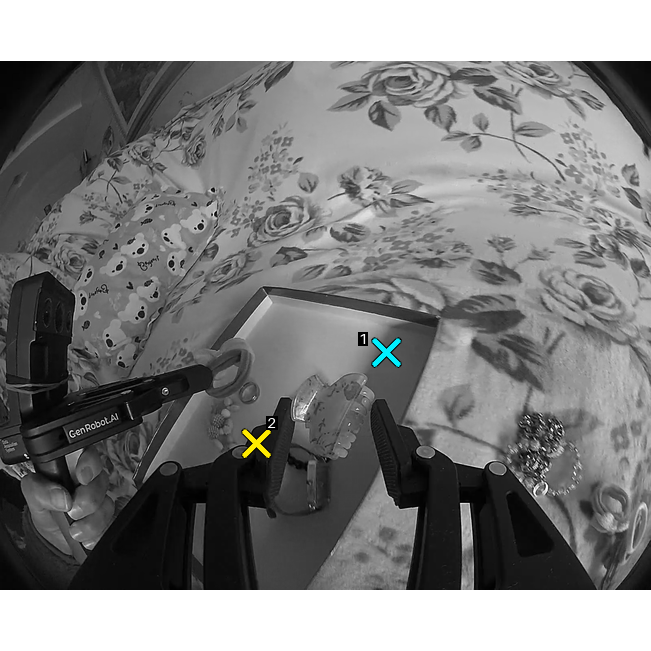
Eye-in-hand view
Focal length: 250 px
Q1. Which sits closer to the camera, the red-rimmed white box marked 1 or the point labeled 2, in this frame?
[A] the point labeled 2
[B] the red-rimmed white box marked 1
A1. A

